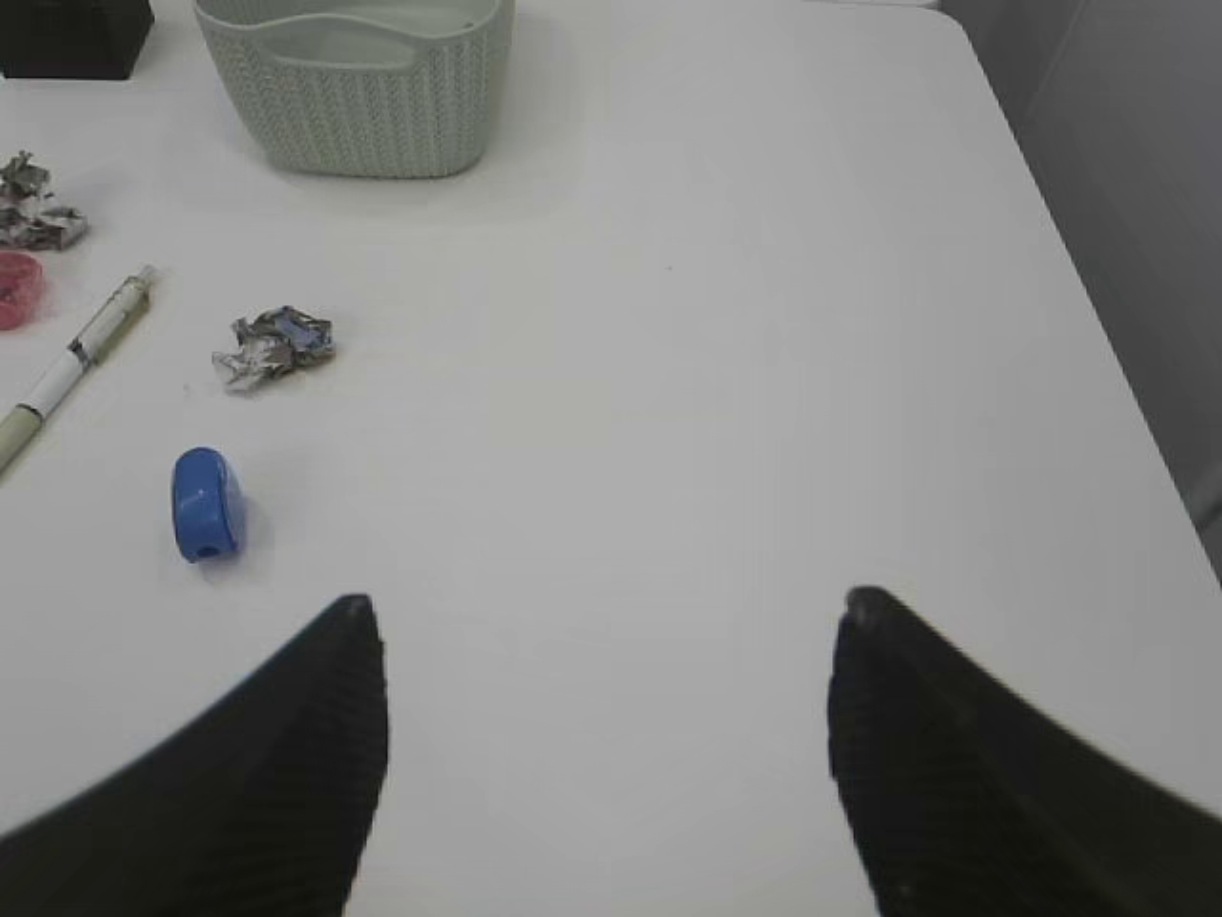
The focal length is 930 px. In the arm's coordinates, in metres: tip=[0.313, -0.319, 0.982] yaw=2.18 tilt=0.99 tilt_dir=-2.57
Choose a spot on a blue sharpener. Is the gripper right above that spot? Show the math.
Blue sharpener: at (203, 505)
Where the gripper would land: (551, 864)
Offset right in the image ≈ -0.131 m
Offset up in the image ≈ 0.120 m
Image right, in the arm's axes = (cos(yaw), sin(yaw)) = (cos(2.18), sin(2.18)) = (-0.572, 0.820)
Image up, in the arm's axes = (-sin(yaw), cos(yaw)) = (-0.820, -0.572)
Move = offset right × image right + offset up × image up = -0.131 × (-0.572, 0.820) + 0.120 × (-0.820, -0.572) = (-0.023, -0.176) m
Target = tip + move = (0.313, -0.319) + (-0.023, -0.176) = (0.290, -0.495) m
Length of the move = √((-0.023)² + (-0.176)²) = 0.177 m
Lined up (within 0.02 m)? 0.177 ≥ 0.02, so no
